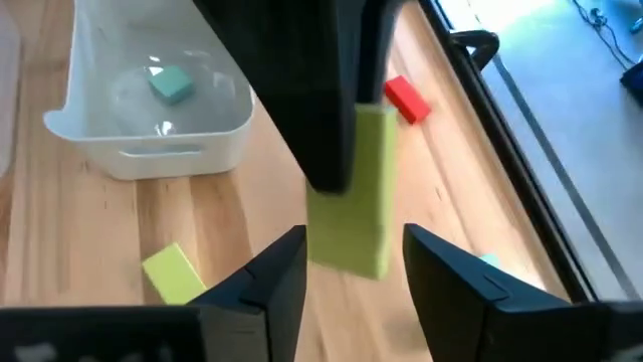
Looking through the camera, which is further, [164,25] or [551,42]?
[551,42]

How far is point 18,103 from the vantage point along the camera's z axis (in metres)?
0.295

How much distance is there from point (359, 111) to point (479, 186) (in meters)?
0.348

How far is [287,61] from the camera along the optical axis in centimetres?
8.0

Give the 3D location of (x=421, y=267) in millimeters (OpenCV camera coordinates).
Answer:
(25, 23, 87)

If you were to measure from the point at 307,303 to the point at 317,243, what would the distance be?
19.4 centimetres

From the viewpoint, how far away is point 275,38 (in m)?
0.078

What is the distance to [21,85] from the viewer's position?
30.3cm

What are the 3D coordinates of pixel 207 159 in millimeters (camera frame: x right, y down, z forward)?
(-104, -19, 281)

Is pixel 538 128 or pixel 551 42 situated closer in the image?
pixel 538 128

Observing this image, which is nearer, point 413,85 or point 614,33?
point 413,85

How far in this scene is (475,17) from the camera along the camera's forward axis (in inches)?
84.04

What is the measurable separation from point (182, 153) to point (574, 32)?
3.016 m

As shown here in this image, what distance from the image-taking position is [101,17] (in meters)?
0.314

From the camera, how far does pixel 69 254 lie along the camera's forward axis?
257mm

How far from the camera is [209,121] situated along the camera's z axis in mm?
336

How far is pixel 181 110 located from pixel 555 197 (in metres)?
1.837
